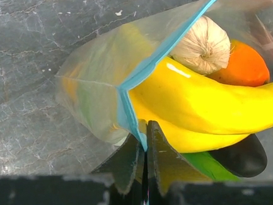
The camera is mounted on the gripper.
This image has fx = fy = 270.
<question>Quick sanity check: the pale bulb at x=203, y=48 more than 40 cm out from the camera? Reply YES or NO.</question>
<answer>NO.</answer>
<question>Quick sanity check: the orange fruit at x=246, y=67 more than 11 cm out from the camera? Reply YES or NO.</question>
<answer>YES.</answer>
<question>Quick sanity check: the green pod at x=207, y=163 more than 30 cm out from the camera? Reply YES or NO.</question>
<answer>NO.</answer>
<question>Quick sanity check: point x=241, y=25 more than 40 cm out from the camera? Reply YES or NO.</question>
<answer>NO.</answer>
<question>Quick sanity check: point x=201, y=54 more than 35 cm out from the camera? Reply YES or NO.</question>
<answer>NO.</answer>
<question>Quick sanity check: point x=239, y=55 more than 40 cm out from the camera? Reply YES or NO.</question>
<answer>NO.</answer>
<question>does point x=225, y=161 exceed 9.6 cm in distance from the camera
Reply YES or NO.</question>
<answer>YES.</answer>
